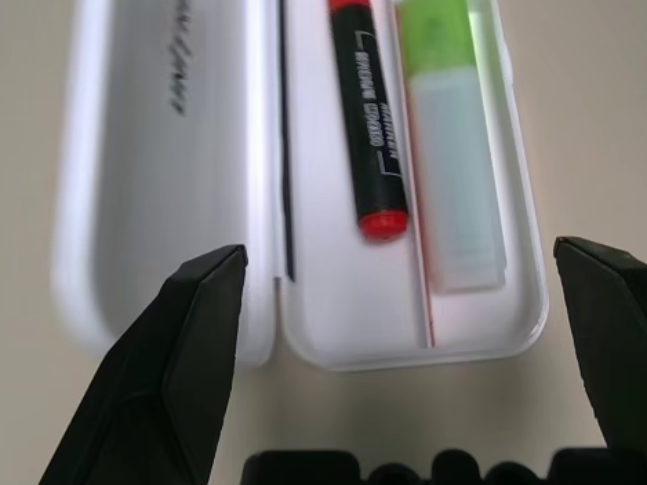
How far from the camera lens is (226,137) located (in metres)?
0.183

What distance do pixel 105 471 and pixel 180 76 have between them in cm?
11.9

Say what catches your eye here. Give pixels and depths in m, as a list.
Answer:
- marker (369,101): 0.193 m

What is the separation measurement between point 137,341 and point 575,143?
16.0 cm

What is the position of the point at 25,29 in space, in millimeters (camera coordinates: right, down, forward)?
(-144, -103, 270)

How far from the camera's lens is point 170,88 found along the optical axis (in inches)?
6.03

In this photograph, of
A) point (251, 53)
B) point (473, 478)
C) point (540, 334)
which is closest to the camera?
point (473, 478)

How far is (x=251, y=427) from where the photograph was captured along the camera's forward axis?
18.8 cm

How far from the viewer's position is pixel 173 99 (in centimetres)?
15.4

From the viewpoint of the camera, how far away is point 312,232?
197mm

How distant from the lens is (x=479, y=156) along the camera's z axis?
7.29 inches

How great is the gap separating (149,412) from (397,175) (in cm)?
12.8

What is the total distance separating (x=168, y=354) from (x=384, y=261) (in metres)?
0.113

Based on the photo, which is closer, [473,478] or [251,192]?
[473,478]

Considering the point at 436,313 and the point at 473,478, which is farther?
the point at 436,313

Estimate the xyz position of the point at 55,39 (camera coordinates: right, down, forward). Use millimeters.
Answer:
(-126, -96, 263)

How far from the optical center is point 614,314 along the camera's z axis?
93mm

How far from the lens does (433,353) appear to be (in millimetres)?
175
